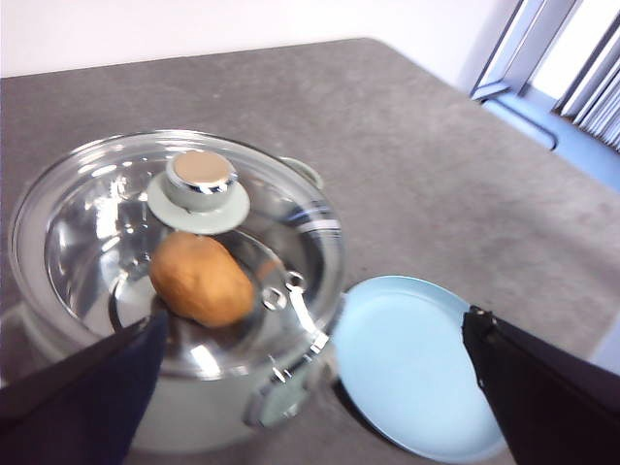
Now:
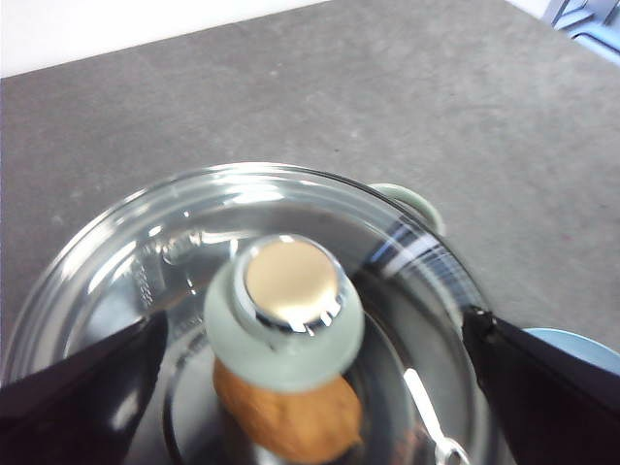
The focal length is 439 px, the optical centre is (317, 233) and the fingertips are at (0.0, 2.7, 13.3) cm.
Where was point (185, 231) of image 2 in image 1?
[141, 174]
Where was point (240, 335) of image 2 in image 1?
[170, 205]
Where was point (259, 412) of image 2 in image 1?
[180, 280]
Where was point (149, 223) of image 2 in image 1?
[123, 159]
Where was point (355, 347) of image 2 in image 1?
[241, 219]
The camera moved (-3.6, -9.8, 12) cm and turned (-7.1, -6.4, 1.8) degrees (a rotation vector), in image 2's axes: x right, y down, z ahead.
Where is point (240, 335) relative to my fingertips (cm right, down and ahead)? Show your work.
In image 1: (170, 205)
Lens distortion: small
Without the rotation = (170, 205) rotated by (7.1, 6.4, -1.8) degrees = (219, 155)
Parallax in y = 155 - 335 = -180 px
Pixels from centre = 155 - 233 = -78 px
Depth = (focal length × move down - pixels from centre × move ahead) / parallax = (439 × (-9.8) - (-78) × 12) / (-180) = (-4302.2 - (-936)) / (-180) = -3366.2 / (-180) = 18.7 cm
Right of the camera = (x - centre x) × depth / focal length = (240 - 317) × 18.7 / 439 = -3.3 cm
Down from the camera = (y - centre y) × depth / focal length = (335 - 233) × 18.7 / 439 = 4.3 cm
Offset = (right, down, depth) - fingertips = (-3.3, 4.3, 18.7) - (0.0, 2.7, 13.3) = (-3.3, 1.6, 5.4) cm
Between the fingers? no
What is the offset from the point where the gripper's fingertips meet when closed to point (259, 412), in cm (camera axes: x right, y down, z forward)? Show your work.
In image 1: (180, 280)
Lens distortion: small
Without the rotation = (180, 280) rotated by (7.1, 6.4, -1.8) degrees = (234, 228)
Parallax in y = 228 - 412 = -184 px
Pixels from centre = 228 - 233 = -5 px
Depth = (focal length × move down - pixels from centre × move ahead) / parallax = (439 × (-9.8) - (-5) × 12) / (-184) = (-4302.2 - (-60)) / (-184) = -4242.2 / (-184) = 23.1 cm
Right of the camera = (x - centre x) × depth / focal length = (259 - 317) × 23.1 / 439 = -3.1 cm
Down from the camera = (y - centre y) × depth / focal length = (412 - 233) × 23.1 / 439 = 9.4 cm
Offset = (right, down, depth) - fingertips = (-3.1, 9.4, 23.1) - (0.0, 2.7, 13.3) = (-3.1, 6.7, 9.8) cm
Between the fingers? no
